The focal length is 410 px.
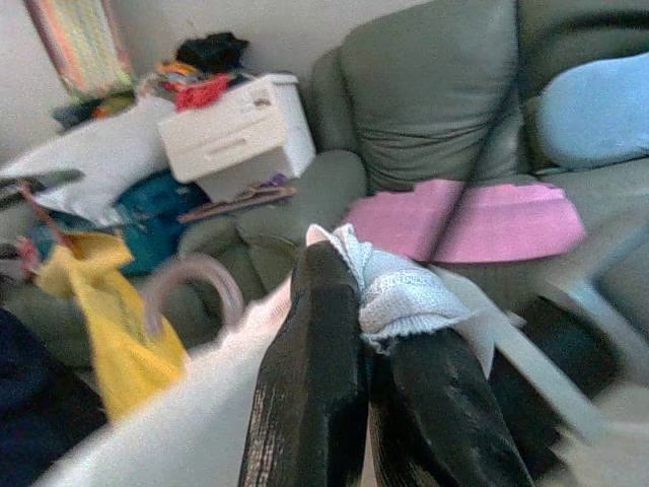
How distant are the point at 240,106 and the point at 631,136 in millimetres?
978

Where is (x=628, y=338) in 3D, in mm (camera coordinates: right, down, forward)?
(111, 35, 149)

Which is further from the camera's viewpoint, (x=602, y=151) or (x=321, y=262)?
(x=602, y=151)

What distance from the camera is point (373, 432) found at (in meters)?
0.064

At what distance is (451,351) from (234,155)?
3.550 ft

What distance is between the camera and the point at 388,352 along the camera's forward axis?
0.203 ft

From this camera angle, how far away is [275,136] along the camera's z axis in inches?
41.80

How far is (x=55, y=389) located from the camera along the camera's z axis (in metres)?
0.553

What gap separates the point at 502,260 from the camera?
2.655 ft

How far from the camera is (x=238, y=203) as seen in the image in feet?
3.377

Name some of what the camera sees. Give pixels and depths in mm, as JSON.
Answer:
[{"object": "white cloth shirt", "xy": [402, 294], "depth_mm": 68}]

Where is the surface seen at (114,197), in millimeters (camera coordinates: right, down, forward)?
(-552, -118, 1054)

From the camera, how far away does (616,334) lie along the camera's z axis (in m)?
0.150

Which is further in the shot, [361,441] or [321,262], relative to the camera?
[321,262]

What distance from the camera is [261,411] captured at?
5.9 centimetres

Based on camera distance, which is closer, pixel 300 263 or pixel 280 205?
pixel 300 263

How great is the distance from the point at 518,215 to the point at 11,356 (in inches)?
36.39
